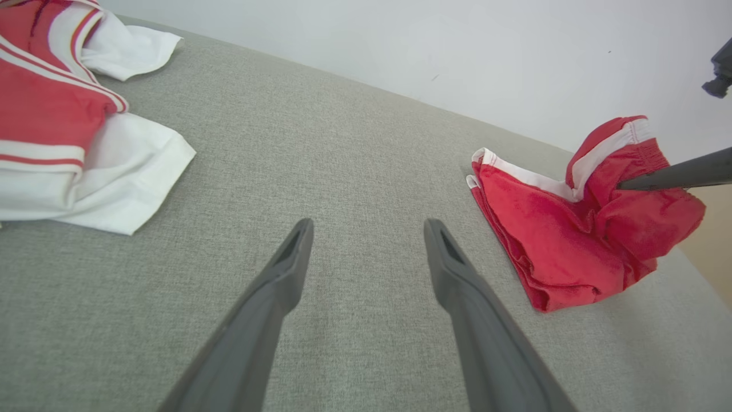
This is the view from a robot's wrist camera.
1. What is the distance between the camera and the point at (315, 186)? [cm] Answer in a sentence.
The distance between the lens and the point at (315, 186) is 21.0 centimeters.
2. What is the direct line distance between the point at (470, 356) and the point at (201, 161)? [cm] Answer in a sentence.
Between the point at (470, 356) and the point at (201, 161), the distance is 19.6 centimeters.
3. How far into the scene is the point at (274, 393), counting from the camera? [cm] Answer in a sentence.
The distance from the camera to the point at (274, 393) is 13.1 centimeters.
4. Distance of the point at (201, 161) from the lens? [cm] Answer in a sentence.
From the lens, the point at (201, 161) is about 19.0 centimeters away.
5. Quick check: how far is the point at (559, 255) from the point at (315, 186)? [cm] Answer in a sentence.
The distance of the point at (559, 255) from the point at (315, 186) is about 22.0 centimeters.
6. Of the point at (470, 356) and the point at (355, 229), which has the smaller depth? Answer in a sentence.
In the depth comparison of the point at (470, 356) and the point at (355, 229), the closer one is the point at (470, 356).
7. Now find how far the point at (274, 393) is from the point at (355, 229). [cm] Answer in a sentence.
Measured point to point, the point at (355, 229) and the point at (274, 393) are 10.5 centimeters apart.
